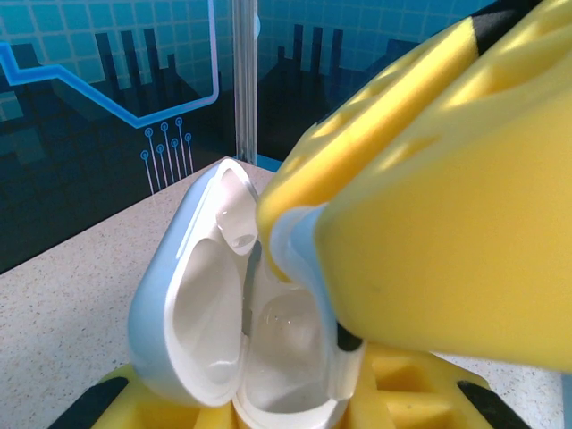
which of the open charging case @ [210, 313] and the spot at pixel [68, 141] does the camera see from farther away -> It's the spot at pixel [68, 141].
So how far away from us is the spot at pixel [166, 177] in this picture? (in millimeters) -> Roughly 718 mm from the viewpoint.
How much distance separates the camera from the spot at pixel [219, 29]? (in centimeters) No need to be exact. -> The camera is 70 cm from the spot at pixel [219, 29].
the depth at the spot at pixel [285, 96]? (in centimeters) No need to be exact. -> It's roughly 78 cm from the lens.
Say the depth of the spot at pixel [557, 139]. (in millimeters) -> Estimated at 28 mm.
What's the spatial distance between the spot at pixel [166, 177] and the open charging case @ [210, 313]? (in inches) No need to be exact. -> Roughly 28 in in a straight line.
